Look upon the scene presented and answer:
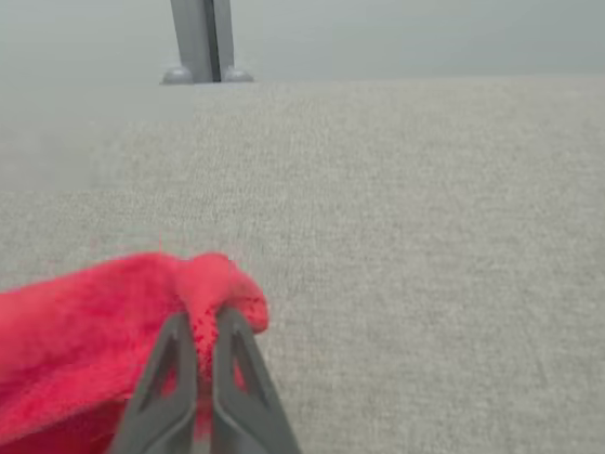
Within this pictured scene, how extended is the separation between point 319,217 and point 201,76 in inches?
20.26

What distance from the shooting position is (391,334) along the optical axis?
6.81 inches

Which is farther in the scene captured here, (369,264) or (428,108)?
(428,108)

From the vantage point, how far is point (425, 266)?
0.651 feet

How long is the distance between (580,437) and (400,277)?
0.226ft

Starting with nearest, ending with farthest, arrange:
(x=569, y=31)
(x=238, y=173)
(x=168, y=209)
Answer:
(x=168, y=209) < (x=238, y=173) < (x=569, y=31)

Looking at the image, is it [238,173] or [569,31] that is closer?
[238,173]

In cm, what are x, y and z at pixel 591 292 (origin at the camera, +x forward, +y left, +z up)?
(19.0, -9.1, -2.2)

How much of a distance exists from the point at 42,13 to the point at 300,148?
0.521 m

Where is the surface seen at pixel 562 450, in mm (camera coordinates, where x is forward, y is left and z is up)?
(146, -65, -57)

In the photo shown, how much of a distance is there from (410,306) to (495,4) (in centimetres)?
51.8

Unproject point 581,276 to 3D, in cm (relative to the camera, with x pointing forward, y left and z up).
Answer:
(19.6, -9.0, -1.7)

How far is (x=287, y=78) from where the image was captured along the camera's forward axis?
665 millimetres

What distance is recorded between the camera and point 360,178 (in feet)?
0.798

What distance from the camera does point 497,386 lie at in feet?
0.524

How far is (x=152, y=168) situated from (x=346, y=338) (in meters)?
0.133

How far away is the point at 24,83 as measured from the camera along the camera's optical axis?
0.675 meters

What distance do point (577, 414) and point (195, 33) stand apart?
60.2 cm

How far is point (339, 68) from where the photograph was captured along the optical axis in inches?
25.95

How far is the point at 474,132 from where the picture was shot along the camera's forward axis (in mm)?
280

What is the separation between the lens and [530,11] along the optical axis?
61.2 cm

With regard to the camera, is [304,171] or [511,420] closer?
[511,420]

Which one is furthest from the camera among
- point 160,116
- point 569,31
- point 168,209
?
point 569,31
